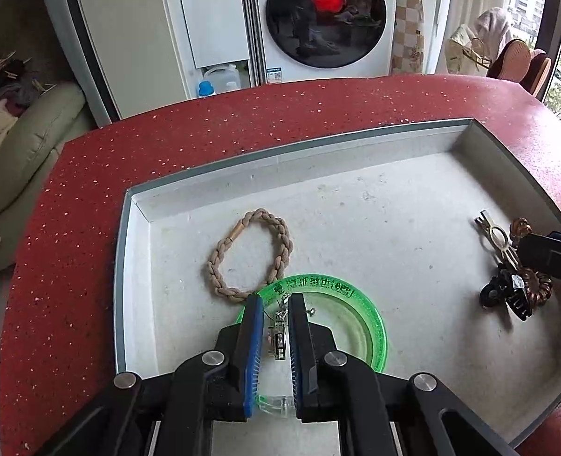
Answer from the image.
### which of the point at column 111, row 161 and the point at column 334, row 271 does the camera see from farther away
Of the two, the point at column 111, row 161 and the point at column 334, row 271, the farther is the point at column 111, row 161.

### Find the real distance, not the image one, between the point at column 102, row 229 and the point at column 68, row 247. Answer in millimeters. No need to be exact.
As the crow flies, the point at column 102, row 229 to the point at column 68, row 247 is 38 mm.

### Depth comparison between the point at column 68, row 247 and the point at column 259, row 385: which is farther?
Comparing how far the point at column 68, row 247 and the point at column 259, row 385 are from the camera, the farther is the point at column 68, row 247.

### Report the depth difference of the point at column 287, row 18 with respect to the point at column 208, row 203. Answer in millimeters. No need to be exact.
The range offset of the point at column 287, row 18 beyond the point at column 208, row 203 is 688 mm.

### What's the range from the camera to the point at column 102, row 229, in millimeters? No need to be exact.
The point at column 102, row 229 appears at a camera distance of 200 mm.

